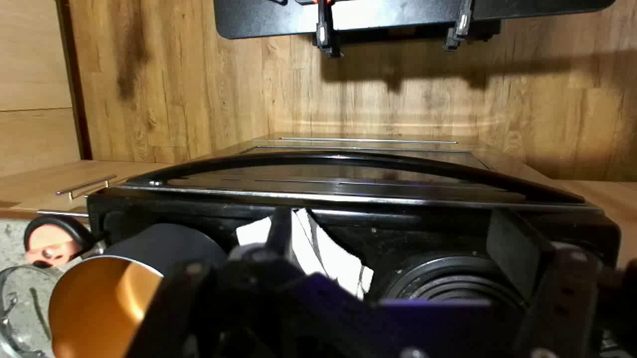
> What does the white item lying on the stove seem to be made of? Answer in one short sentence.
It seems to be made of fabric.
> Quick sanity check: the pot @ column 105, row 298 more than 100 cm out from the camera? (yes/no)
no
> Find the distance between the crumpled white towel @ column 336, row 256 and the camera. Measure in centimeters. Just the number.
49.4
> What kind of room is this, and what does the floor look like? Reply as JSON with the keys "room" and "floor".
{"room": "kitchen", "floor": "brown wood-look planks"}
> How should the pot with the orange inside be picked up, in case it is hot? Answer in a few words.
By its handle, keeping it level.
